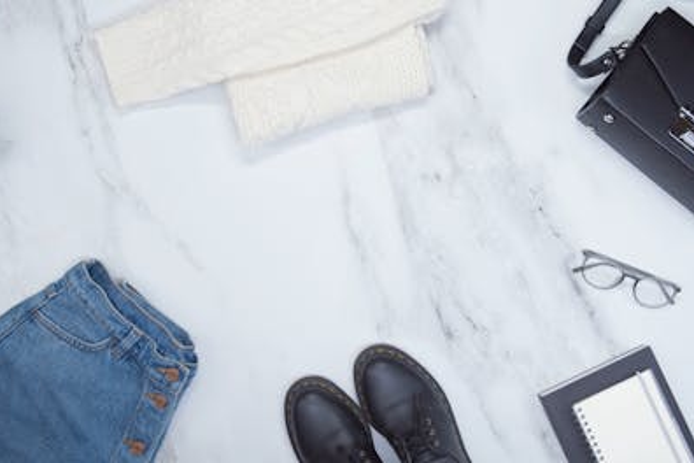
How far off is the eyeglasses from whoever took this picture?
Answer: around 1.36 m
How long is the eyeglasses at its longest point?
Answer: around 0.14 m
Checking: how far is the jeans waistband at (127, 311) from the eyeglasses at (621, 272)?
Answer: around 0.64 m
